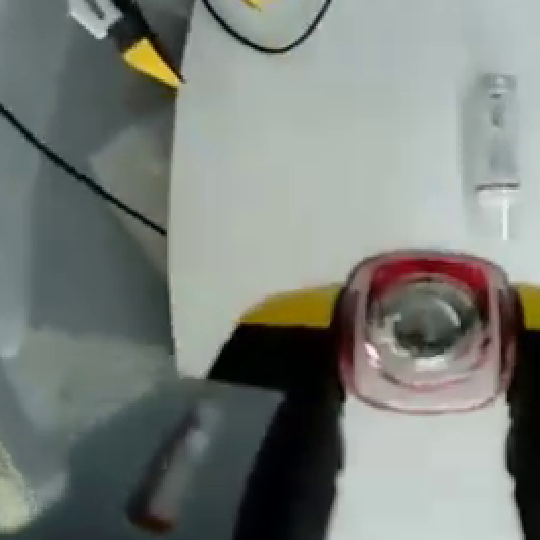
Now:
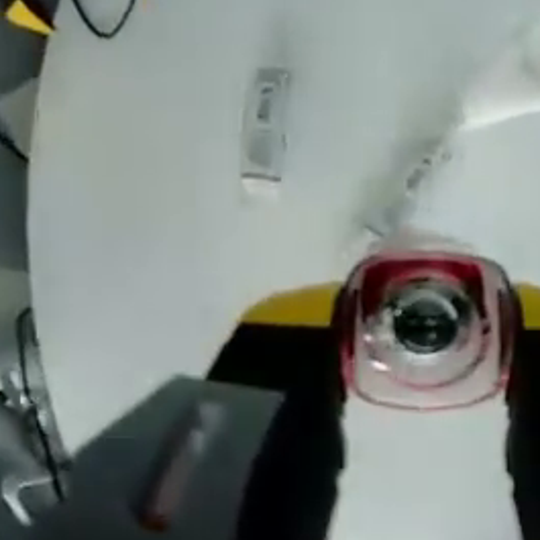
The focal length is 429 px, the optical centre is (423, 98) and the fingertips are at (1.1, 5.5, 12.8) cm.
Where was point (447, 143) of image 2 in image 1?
out of view
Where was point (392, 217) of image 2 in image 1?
out of view
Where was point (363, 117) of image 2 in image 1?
out of view
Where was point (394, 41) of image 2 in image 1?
out of view
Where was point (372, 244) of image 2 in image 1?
out of view
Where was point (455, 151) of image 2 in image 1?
out of view
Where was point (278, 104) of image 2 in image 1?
[508, 110]
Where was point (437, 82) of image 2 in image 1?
out of view
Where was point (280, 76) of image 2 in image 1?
[499, 81]
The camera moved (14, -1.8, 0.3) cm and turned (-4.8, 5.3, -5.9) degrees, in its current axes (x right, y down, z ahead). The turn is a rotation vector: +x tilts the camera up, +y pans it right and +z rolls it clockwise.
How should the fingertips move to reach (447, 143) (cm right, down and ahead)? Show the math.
In image 1: out of view, so can't triangulate
Estimated depth ≈ 34.9 cm
Right of the camera = (x - centre x) × depth / focal length = (447 - 423) × 34.9 / 429 = 2.0 cm
Down from the camera = (y - centre y) × depth / focal length = (143 - 98) × 34.9 / 429 = 3.7 cm
From the fingertips = (right, down, depth) - fingertips = (2.0, 3.7, 34.9) - (1.1, 5.5, 12.8) = (0.9, -1.8, 22.1) cm
If I closed now, would that point be between the fingertips? no
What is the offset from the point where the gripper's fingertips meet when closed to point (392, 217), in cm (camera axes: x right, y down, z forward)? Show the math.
In image 1: out of view, so can't triangulate
Estimated depth ≈ 30.3 cm
Right of the camera ≈ -2.3 cm
Down from the camera ≈ 8.7 cm
From the fingertips = (right, down, depth) - fingertips = (-2.3, 8.7, 30.3) - (1.1, 5.5, 12.8) = (-3.4, 3.2, 17.5) cm
If I closed now, would that point be between the fingertips? no
